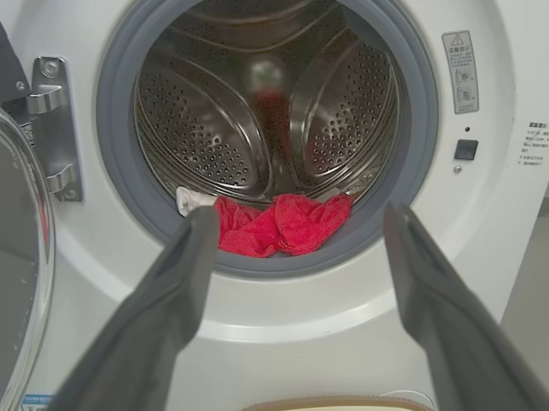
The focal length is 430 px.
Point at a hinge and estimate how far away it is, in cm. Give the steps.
Pixel: (49, 122)
Endpoints: (39, 58), (56, 196)
Size in pixels = √((56 - 39)² + (196 - 58)²) = 139 px
Physical size ≈ 11.7 cm
Distance from the camera = focal length × physical size / size in pixels = 430 × 11.7 / 139 = 36.2 cm
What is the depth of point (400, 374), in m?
0.50
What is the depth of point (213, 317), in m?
0.46
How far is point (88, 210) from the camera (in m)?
0.40
